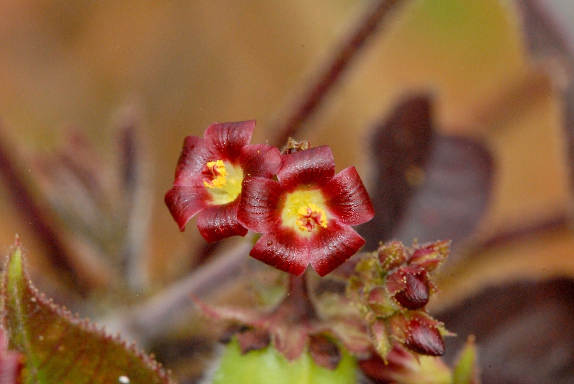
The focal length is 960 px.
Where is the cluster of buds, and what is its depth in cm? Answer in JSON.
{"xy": [400, 296], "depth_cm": 7.1}
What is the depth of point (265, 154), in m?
0.07
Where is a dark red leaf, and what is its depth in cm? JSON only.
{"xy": [397, 165], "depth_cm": 10.9}
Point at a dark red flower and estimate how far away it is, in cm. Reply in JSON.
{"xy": [305, 212], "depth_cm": 7.1}
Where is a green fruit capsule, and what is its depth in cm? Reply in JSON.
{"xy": [279, 368], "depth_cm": 7.7}
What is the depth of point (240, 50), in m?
0.15
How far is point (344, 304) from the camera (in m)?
0.08
